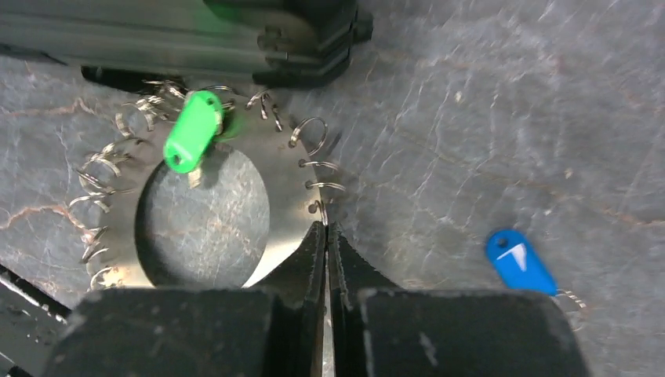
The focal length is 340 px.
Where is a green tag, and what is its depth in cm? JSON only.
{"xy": [197, 126], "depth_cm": 17.4}
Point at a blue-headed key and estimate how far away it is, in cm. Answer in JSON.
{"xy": [511, 254], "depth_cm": 18.0}
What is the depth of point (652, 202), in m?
0.181
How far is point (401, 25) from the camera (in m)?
0.192
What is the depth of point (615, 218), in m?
0.182
